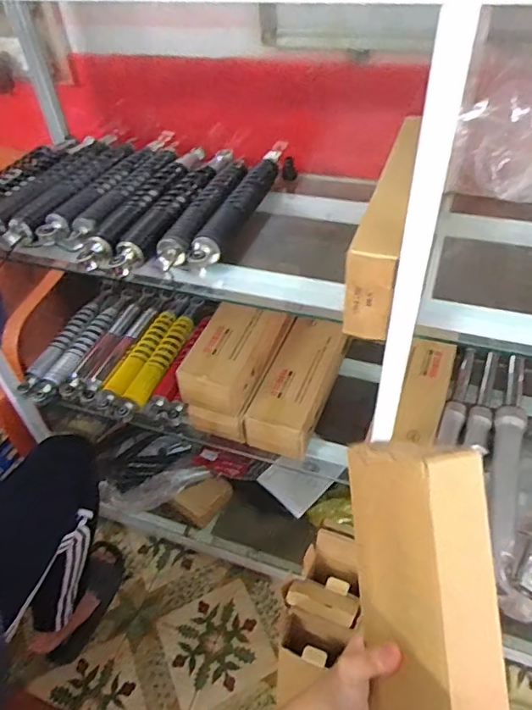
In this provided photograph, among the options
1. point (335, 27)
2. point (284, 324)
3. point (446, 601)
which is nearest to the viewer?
point (446, 601)

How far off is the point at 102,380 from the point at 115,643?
0.612 metres

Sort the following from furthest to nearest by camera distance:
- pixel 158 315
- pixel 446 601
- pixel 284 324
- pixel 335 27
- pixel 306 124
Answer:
1. pixel 158 315
2. pixel 284 324
3. pixel 306 124
4. pixel 335 27
5. pixel 446 601

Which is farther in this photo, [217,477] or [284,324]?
[217,477]

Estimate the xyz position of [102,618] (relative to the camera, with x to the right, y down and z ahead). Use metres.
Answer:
(-0.378, 0.610, 1.175)

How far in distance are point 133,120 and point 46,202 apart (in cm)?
29.7

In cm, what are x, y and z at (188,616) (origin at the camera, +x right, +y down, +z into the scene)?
(-17.9, 60.4, 117.1)

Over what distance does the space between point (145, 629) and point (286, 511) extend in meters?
0.416

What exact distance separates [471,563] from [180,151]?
2.657ft

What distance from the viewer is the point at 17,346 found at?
1.050 m

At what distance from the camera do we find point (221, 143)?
0.952 meters

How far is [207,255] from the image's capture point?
2.267 ft

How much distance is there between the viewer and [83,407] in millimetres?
1005

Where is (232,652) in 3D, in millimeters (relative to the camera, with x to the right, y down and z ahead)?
(-73, 651, 1109)

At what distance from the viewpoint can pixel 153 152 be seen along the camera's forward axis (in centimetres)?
90.7

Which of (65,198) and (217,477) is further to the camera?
(217,477)

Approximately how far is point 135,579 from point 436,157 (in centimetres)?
116.4

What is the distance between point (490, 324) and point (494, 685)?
41.3cm

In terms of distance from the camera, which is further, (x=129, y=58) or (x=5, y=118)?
(x=5, y=118)

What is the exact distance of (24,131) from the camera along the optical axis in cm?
115.1

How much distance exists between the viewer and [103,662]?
3.660ft

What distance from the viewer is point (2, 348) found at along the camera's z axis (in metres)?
1.019

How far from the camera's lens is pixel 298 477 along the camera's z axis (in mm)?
1223
